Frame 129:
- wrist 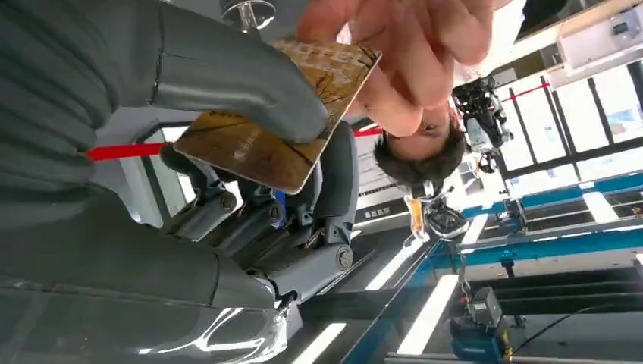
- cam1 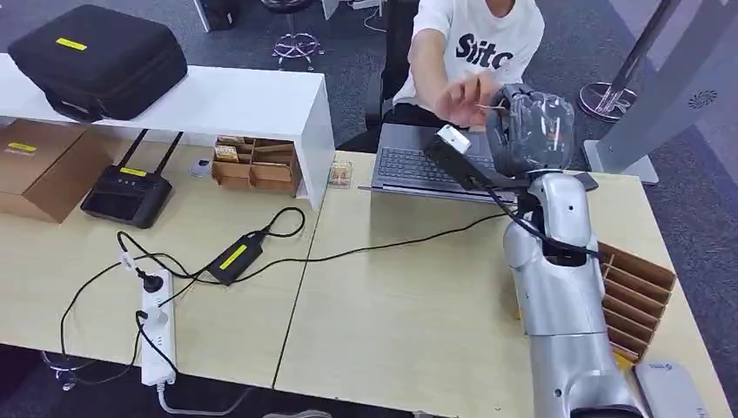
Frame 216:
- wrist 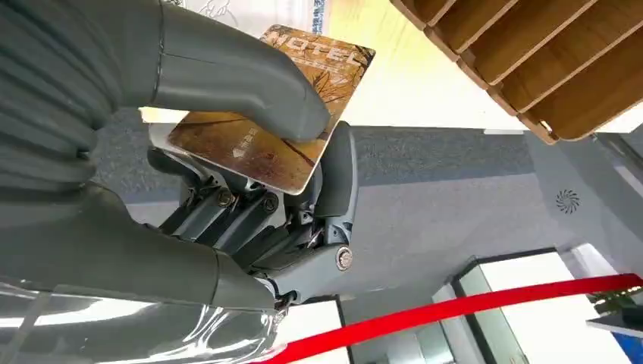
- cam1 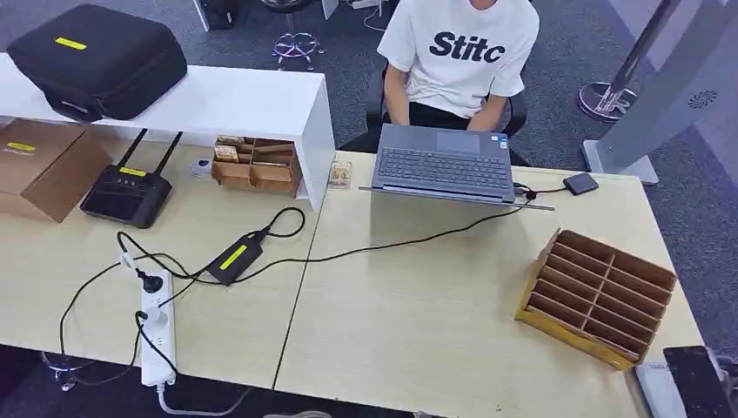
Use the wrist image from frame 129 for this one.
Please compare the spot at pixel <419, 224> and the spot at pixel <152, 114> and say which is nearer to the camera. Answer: the spot at pixel <419, 224>
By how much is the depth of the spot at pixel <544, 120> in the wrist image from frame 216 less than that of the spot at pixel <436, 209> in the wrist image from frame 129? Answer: 1.8 m
